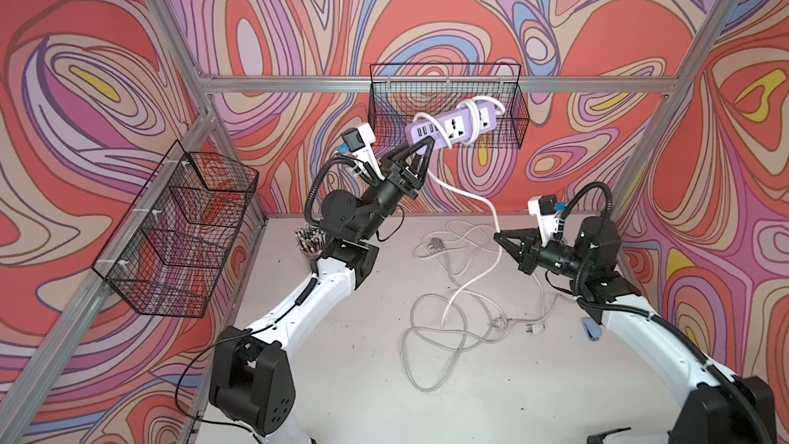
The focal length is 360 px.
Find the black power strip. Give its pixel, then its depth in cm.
(460, 303), 101.2 cm
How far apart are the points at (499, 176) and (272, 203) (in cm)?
75.5
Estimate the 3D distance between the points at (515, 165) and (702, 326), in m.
0.634
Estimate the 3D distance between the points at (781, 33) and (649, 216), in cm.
49.1
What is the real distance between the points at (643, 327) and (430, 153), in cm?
42.2
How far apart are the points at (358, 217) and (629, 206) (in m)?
0.971
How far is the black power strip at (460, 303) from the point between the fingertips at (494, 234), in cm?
31.3
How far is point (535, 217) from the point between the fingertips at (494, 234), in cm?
10.9
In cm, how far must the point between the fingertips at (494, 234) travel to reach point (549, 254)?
12.3
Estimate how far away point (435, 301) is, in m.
1.009
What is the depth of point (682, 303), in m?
0.923
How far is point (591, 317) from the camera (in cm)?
62.0
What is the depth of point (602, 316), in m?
0.597
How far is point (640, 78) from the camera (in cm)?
92.2
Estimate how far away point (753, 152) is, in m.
0.721
